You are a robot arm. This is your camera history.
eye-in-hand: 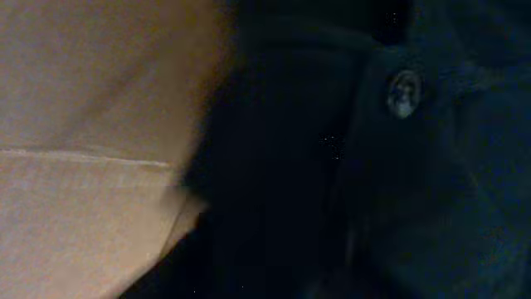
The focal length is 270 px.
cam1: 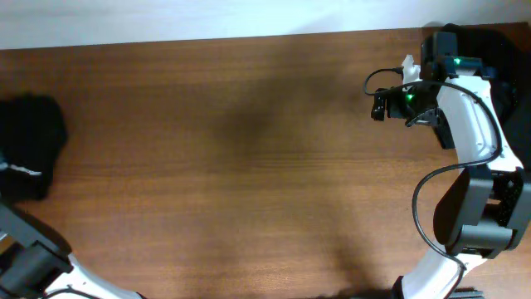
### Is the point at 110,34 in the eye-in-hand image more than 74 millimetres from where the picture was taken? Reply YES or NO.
YES

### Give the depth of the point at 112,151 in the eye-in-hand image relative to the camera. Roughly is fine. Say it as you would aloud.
one hundred ninety millimetres

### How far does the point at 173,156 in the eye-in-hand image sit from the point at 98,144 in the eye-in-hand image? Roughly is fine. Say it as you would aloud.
sixty-four millimetres

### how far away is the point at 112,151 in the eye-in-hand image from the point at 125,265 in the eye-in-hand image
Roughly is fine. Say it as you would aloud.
one hundred thirty millimetres

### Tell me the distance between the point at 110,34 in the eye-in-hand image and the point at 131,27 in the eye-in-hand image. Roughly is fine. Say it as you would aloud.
thirteen millimetres

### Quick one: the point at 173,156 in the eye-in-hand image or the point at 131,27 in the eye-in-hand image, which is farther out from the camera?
the point at 173,156 in the eye-in-hand image

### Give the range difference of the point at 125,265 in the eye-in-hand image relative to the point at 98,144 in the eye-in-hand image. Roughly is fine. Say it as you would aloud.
seventy-four millimetres

